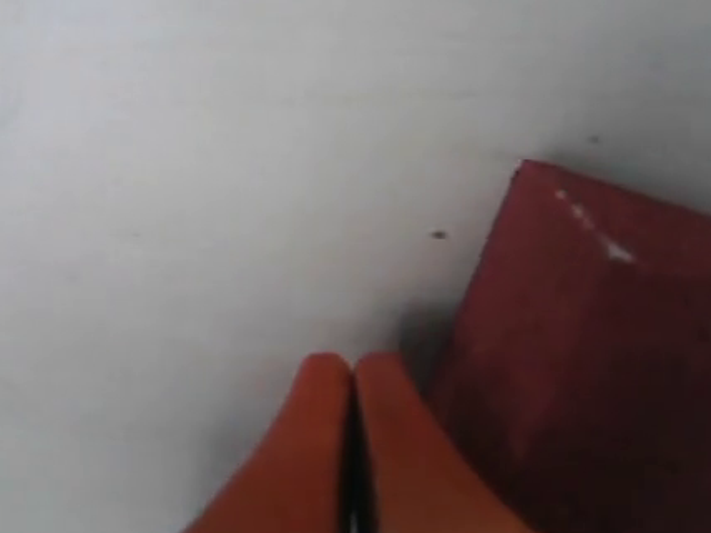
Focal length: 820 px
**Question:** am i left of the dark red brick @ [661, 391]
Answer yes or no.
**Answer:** Yes.

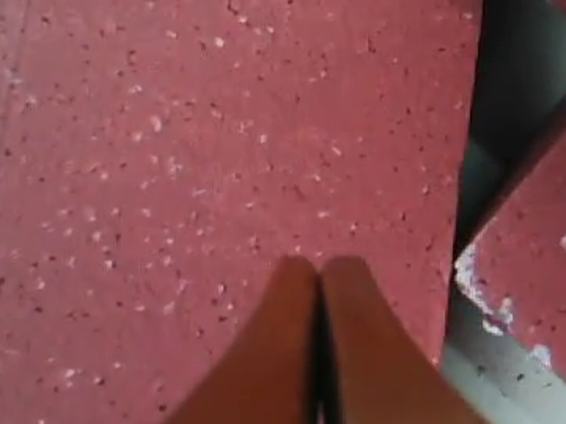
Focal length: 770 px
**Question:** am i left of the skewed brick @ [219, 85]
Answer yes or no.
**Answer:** No.

